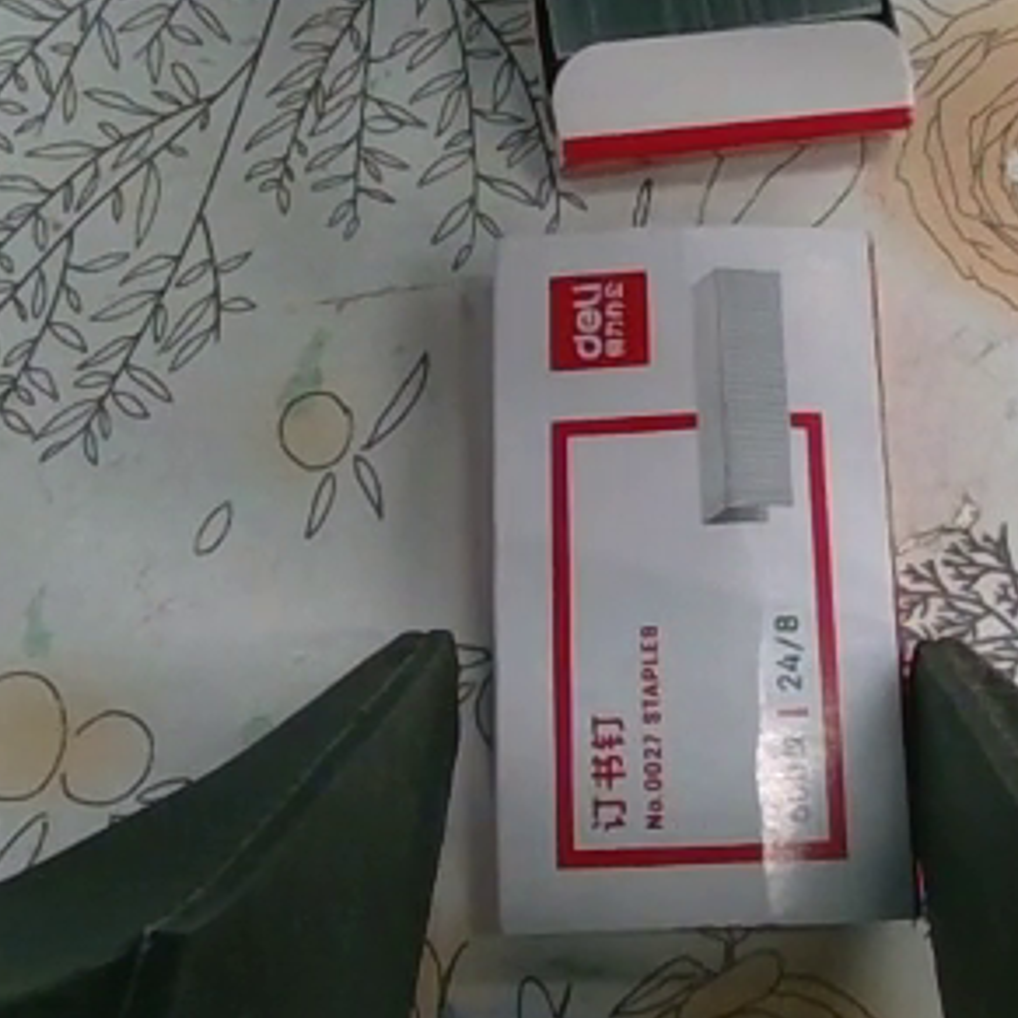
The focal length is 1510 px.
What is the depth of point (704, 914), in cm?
13.6
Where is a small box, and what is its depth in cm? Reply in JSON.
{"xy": [694, 554], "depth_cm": 14.4}
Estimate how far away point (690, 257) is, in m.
0.152
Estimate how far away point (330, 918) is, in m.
0.102
